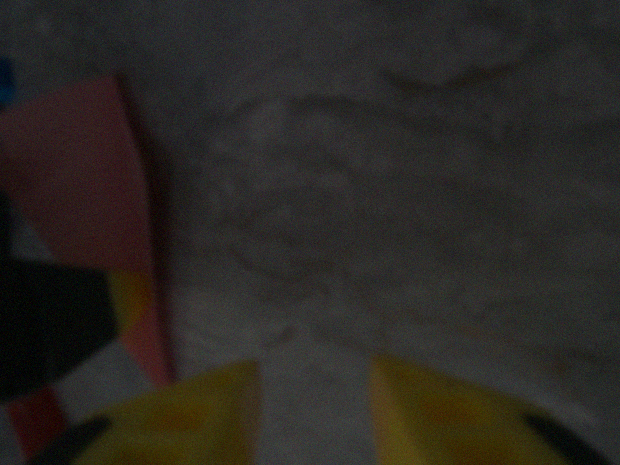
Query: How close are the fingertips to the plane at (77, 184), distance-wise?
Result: Approximately 217 mm.
